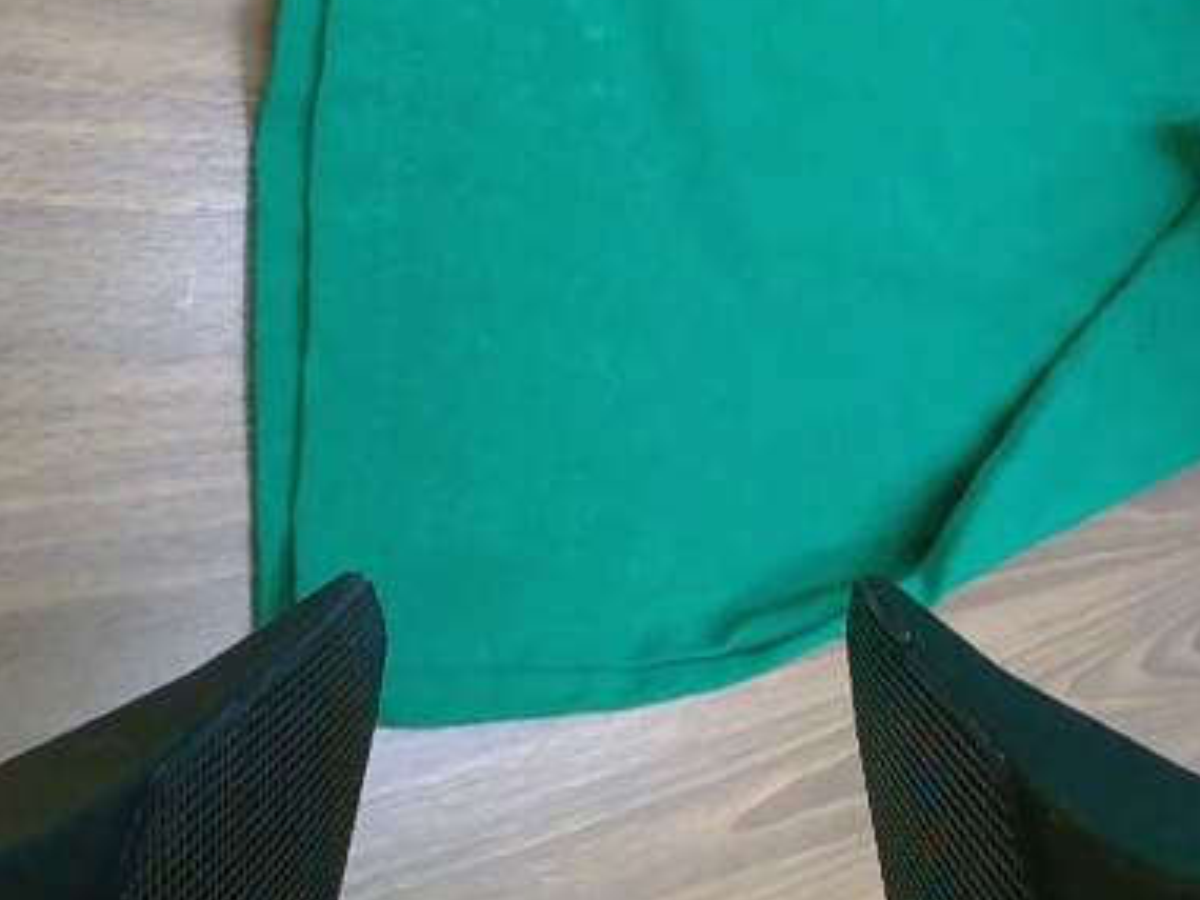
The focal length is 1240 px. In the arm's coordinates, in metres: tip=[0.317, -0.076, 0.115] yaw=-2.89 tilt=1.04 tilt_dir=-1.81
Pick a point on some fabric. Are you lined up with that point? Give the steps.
Fabric: pixel (857, 115)
Going straight down, the gripper lands at: (278, 525)
Offset right in the image ≈ 0.158 m
Offset up in the image ≈ 0.099 m
Image right, in the arm's axes = (cos(yaw), sin(yaw)) = (cos(-2.89), sin(-2.89)) = (-0.969, -0.249)
Image up, in the arm's axes = (-sin(yaw), cos(yaw)) = (0.249, -0.969)
Move = offset right × image right + offset up × image up = 0.158 × (-0.969, -0.249) + 0.099 × (0.249, -0.969) = (-0.128, -0.135) m
New position = tip + move = (0.317, -0.076) + (-0.128, -0.135) = (0.189, -0.211) m
Distance to move = √((-0.128)² + (-0.135)²) = 0.186 m
Lined up (within 0.02 m)? 0.186 ≥ 0.02, so no
